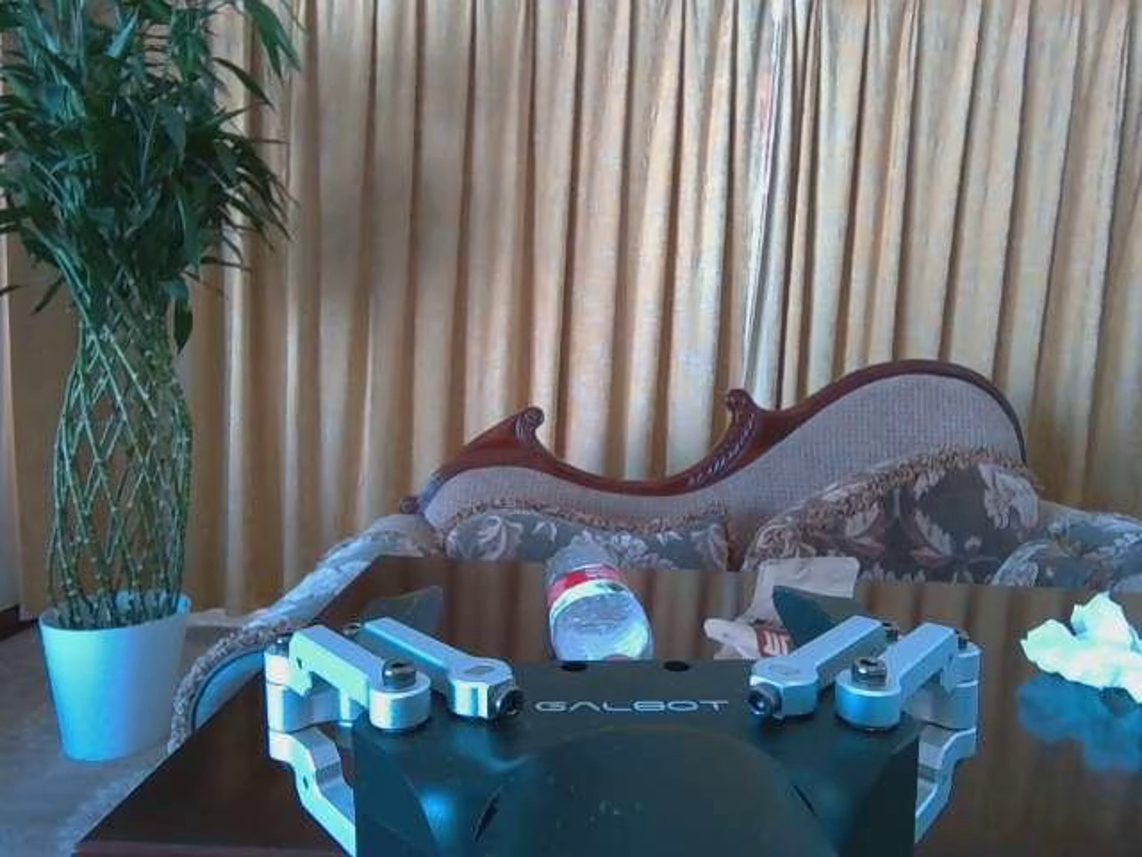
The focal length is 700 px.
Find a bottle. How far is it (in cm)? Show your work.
Pixel: (595, 609)
Edges: (546, 602), (635, 597)
Apparent span = √((635 − 546)² + (602 − 597)²) = 89 px
Real span ≈ 6.4 cm
Depth = focal length × real span / apparent span = 700 × 6.4 / 89 = 50.3 cm
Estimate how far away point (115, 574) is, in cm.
179.7
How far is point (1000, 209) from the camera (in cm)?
240.1
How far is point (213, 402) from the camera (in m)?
2.40
